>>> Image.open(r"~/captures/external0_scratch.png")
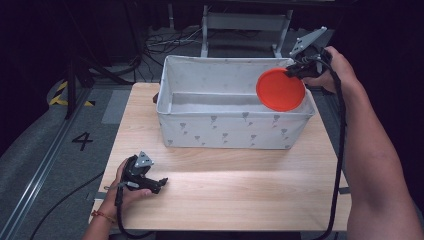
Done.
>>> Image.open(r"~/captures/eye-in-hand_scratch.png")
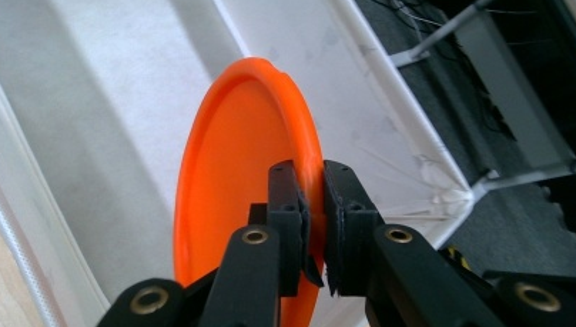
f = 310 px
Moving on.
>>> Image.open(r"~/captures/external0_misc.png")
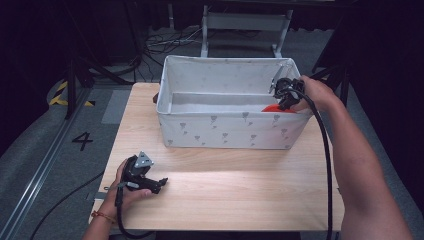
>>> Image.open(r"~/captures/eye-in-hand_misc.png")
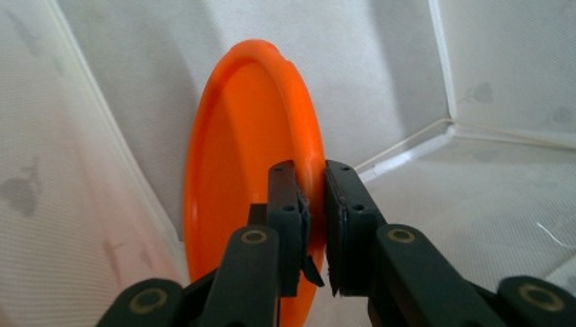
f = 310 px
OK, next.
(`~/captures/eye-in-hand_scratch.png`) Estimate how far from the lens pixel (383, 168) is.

31.6 centimetres

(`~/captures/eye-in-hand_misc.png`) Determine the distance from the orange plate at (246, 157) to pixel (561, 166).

19.6 centimetres

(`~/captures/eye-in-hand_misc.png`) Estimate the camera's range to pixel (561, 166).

19.4 centimetres

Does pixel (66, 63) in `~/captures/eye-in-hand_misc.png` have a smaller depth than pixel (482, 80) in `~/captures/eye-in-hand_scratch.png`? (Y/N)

Y

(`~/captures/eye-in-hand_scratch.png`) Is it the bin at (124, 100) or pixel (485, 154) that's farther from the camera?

Pixel (485, 154)

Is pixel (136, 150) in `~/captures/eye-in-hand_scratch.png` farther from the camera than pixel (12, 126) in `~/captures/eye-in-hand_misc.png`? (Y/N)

Y

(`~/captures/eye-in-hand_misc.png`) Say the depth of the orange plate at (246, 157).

19.3 centimetres

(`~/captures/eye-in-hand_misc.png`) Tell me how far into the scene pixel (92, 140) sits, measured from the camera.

16.1 centimetres

